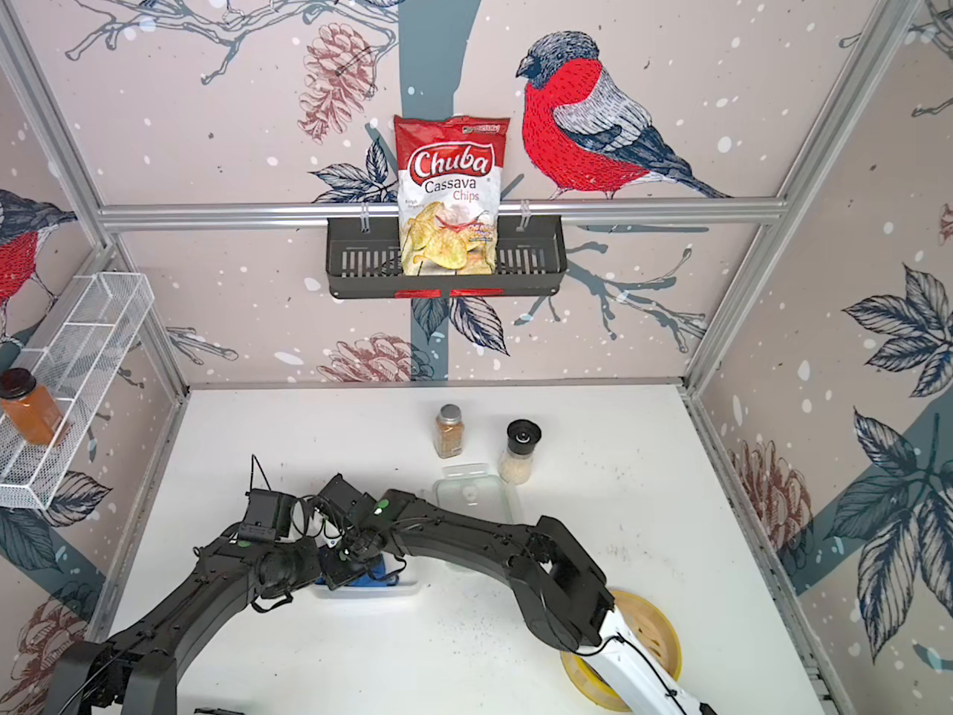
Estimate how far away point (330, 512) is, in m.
0.771
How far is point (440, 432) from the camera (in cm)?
104.4
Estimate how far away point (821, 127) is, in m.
0.841
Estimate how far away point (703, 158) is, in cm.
91.5
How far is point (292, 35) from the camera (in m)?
0.780
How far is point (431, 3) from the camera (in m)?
0.756
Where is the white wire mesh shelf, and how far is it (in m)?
(76, 354), 0.853 m
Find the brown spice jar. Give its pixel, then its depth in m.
(450, 425), 1.040 m
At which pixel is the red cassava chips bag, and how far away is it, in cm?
(449, 169), 86.5 cm
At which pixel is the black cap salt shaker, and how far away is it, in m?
(523, 435), 0.988 m
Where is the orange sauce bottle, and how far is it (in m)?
(27, 406), 0.670 m
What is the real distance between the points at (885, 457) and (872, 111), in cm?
51.1
